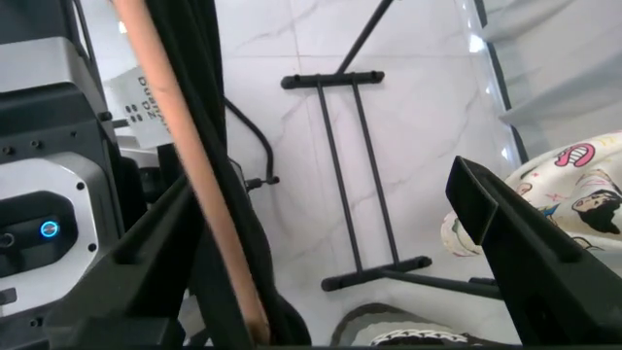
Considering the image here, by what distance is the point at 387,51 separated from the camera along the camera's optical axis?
1.29 meters

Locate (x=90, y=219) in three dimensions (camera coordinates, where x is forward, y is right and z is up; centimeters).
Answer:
(30.3, -21.3, -4.4)

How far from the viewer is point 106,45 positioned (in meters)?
1.02

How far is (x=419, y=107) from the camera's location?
1277 millimetres

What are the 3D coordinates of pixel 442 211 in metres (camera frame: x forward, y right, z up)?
(1.208, 0.515, -0.142)

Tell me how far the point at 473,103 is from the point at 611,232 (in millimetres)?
1209

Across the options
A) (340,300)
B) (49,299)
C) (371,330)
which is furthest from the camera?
(340,300)

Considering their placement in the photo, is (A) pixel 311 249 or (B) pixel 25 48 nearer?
(B) pixel 25 48

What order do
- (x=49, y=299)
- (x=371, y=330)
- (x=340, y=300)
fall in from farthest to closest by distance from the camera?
(x=340, y=300) > (x=371, y=330) > (x=49, y=299)

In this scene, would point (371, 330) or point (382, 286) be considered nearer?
point (371, 330)

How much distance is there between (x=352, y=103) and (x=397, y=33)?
16.15 inches

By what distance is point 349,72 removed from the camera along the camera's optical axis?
4.030 feet

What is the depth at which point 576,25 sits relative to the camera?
1.13 m

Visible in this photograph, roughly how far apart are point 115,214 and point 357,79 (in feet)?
3.42

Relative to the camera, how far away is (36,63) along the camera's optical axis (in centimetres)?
30.5

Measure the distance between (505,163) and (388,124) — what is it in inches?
22.10

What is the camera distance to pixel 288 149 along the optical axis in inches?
43.43

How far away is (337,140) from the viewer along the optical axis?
3.789 ft

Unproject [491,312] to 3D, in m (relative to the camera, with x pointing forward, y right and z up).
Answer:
(1.182, 0.694, -0.526)

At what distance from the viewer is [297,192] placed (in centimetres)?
108.2

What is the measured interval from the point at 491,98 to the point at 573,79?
0.31 meters

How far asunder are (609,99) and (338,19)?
1.00 metres

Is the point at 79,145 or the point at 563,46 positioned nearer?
the point at 79,145
